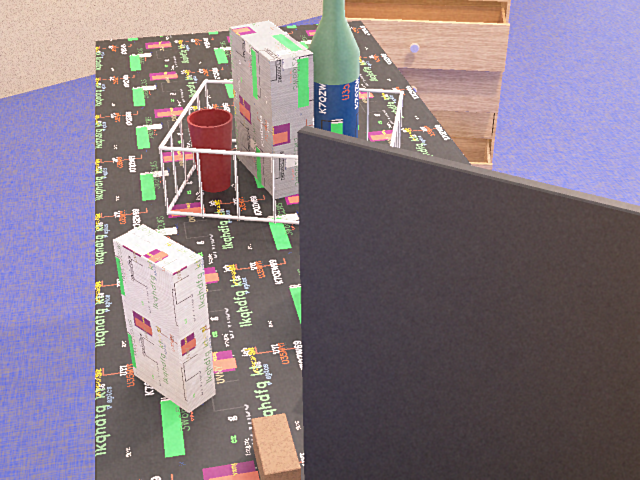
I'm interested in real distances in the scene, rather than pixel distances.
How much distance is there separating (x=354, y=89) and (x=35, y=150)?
98.66 inches

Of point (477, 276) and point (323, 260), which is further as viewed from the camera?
point (323, 260)

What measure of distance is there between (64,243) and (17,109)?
116.5 cm

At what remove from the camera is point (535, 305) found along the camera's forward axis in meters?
0.447

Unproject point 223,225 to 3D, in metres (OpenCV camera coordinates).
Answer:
(-0.134, -0.020, 1.214)

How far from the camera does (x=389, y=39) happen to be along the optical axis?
251.3 centimetres

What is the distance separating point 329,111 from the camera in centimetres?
126.9

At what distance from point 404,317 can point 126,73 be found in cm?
130.6

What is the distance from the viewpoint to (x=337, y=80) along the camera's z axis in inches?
48.95

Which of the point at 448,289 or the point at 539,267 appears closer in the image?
the point at 539,267

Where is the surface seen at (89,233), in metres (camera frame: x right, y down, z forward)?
(-0.778, -0.022, 2.956)

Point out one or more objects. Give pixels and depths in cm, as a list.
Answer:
- cup (212, 139): 123.6 cm

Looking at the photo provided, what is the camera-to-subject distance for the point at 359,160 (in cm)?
45.8

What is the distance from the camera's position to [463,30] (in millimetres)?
2472

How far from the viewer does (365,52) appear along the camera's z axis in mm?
1765

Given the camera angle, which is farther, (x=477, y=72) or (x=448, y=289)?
(x=477, y=72)

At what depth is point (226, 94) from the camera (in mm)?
1592

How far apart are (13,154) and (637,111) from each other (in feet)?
8.515
